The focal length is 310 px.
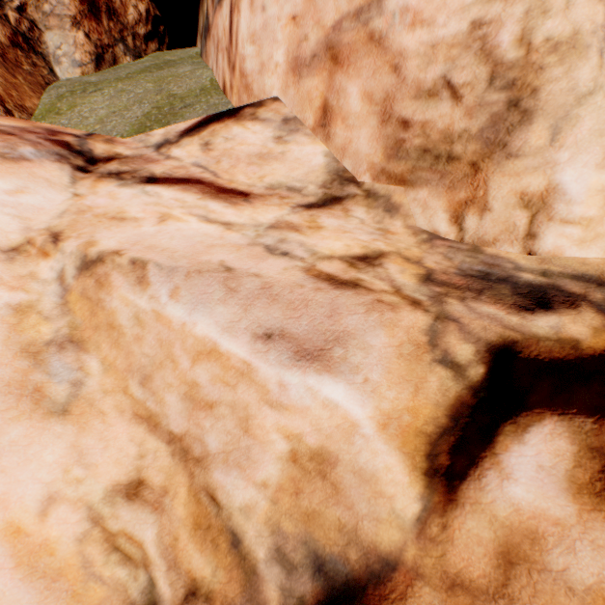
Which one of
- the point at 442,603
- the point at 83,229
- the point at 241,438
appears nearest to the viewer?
the point at 442,603

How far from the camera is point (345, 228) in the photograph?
3.87m

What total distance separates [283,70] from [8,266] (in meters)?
5.05

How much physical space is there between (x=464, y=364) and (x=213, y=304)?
225 cm

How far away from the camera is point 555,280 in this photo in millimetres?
2808

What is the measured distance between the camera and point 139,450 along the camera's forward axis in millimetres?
2832

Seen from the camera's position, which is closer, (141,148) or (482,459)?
(482,459)

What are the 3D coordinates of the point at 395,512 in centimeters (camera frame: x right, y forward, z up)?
(59, 197, -135)

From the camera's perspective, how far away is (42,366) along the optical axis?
2995 millimetres

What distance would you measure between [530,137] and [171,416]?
4.23m

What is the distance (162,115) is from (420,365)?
26.7 ft

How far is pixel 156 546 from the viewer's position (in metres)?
2.46

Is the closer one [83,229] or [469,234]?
[469,234]

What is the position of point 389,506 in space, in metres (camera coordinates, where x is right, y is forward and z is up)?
(0.57, 2.01, -1.33)

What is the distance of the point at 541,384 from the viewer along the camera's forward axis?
227cm

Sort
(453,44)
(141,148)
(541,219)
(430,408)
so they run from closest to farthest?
(430,408)
(541,219)
(453,44)
(141,148)

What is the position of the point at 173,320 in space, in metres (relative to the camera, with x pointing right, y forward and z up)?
(-1.27, 3.04, -0.18)

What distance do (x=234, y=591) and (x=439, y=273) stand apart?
3.04m

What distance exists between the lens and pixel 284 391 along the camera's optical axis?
272cm

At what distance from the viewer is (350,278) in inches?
118

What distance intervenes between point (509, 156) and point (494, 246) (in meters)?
0.85

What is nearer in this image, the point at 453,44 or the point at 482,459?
the point at 482,459

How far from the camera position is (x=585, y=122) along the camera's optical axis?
8.48ft
